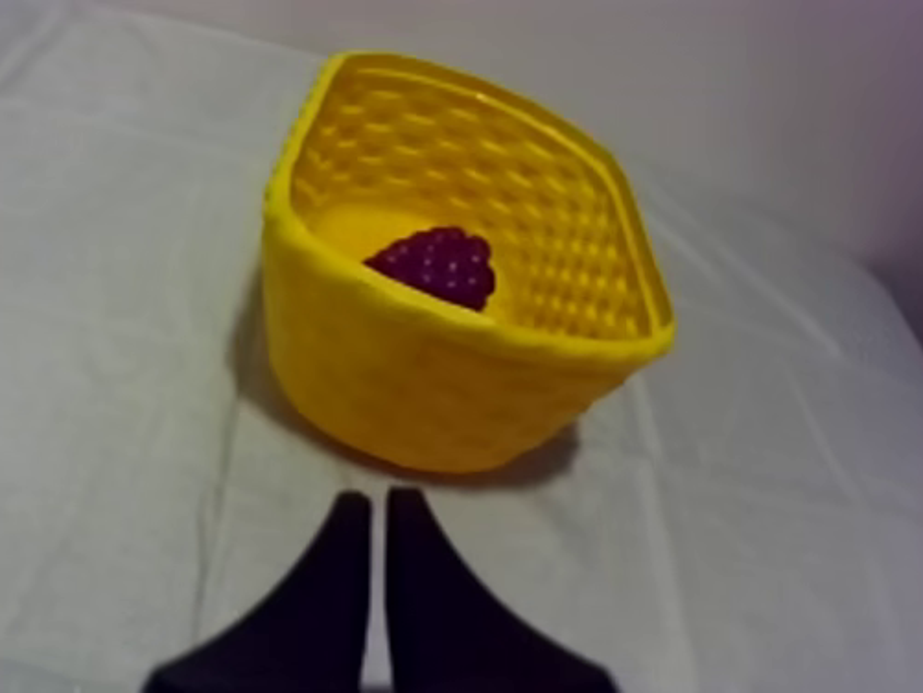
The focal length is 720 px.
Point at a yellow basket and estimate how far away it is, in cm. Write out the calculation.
Pixel: (468, 378)
Edge pixels: (264, 198), (647, 362)
Apparent size = √((647 − 264)² + (362 − 198)²) = 417 px
True size ≈ 15.8 cm
Depth = focal length × true size ÷ apparent size = 720 × 15.8 ÷ 417 = 27.3 cm
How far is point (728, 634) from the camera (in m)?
0.318
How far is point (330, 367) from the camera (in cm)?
27.5
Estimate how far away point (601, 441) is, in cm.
38.2
